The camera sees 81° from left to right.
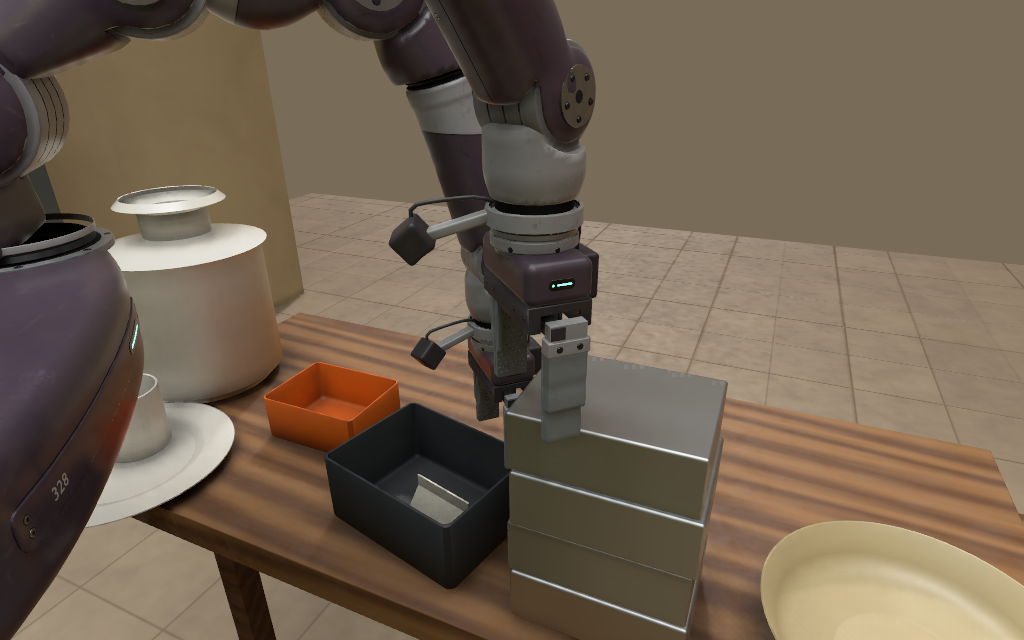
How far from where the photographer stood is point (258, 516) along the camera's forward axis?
739mm

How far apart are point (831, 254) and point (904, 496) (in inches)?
145.68

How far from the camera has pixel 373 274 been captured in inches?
148.08

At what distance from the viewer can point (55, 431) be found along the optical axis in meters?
0.28

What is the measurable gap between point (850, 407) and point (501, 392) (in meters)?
2.16

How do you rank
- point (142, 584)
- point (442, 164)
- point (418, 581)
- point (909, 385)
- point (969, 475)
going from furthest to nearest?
point (909, 385) > point (142, 584) > point (969, 475) > point (418, 581) > point (442, 164)

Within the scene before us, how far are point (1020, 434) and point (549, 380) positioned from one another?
253.3 centimetres

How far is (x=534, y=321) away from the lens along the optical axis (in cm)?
40.2

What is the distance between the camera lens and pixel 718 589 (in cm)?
63.1

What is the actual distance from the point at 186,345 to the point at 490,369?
0.55 m

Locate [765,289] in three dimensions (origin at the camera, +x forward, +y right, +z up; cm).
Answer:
(344.9, 146.2, 17.6)

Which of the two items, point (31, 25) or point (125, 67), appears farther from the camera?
point (125, 67)

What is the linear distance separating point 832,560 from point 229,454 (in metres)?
0.78

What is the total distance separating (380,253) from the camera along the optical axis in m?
4.15

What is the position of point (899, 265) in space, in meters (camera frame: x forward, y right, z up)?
(3.792, 2.456, 0.345)

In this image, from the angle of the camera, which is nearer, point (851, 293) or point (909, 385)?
point (909, 385)

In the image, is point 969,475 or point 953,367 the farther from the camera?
point 953,367

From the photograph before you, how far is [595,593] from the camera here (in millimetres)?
548

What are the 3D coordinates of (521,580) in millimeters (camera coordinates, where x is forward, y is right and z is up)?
(580, 9, -252)

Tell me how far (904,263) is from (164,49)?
4248 millimetres

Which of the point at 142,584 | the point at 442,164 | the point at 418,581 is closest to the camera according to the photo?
the point at 442,164

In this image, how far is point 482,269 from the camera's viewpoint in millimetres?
596

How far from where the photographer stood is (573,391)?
0.42m
